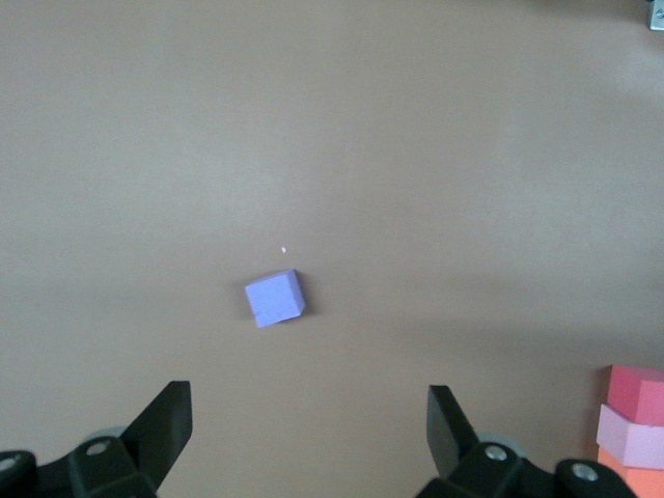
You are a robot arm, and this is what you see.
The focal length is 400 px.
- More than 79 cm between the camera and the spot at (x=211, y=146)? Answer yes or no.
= No
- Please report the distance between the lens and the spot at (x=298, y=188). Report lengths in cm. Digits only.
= 59.0
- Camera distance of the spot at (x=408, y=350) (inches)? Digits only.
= 23.6
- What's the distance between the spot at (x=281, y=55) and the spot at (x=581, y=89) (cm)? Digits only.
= 42.9
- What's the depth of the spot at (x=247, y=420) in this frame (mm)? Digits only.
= 618
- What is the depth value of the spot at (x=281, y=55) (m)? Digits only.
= 0.578
